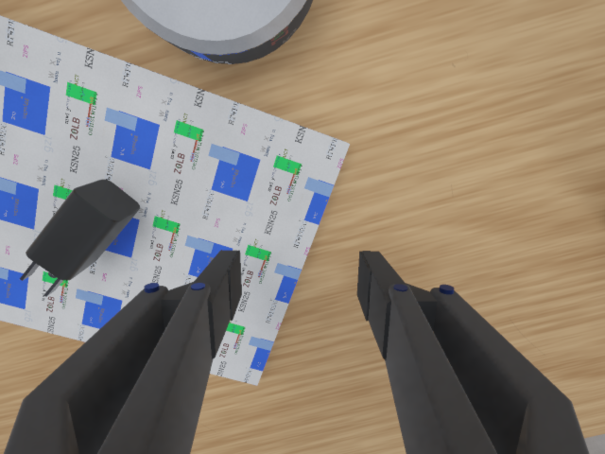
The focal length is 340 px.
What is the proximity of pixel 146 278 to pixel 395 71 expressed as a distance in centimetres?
17.0

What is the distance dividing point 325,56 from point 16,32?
5.40 inches

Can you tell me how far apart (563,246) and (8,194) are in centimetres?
30.4

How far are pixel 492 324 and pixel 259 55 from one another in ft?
0.681

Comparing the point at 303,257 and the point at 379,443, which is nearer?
the point at 303,257

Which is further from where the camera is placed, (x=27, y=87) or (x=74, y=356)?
(x=27, y=87)

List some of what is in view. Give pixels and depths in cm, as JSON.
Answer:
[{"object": "book", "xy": [176, 178], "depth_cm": 16.9}, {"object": "plug", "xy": [80, 231], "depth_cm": 14.5}]

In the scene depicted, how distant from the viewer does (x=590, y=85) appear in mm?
170

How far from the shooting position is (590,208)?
191 millimetres

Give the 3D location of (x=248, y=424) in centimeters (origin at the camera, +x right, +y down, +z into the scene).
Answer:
(-3.8, 13.7, 23.3)

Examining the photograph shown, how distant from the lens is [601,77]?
0.169m

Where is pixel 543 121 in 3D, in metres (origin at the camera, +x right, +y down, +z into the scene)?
(0.125, -0.055, 0.175)

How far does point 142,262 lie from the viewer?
183 millimetres

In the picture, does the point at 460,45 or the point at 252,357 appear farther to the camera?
the point at 252,357

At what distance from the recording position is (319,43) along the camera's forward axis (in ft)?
0.526

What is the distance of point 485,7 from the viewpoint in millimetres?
158

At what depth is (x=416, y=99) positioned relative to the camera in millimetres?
170

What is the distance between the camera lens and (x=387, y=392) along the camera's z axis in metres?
0.228
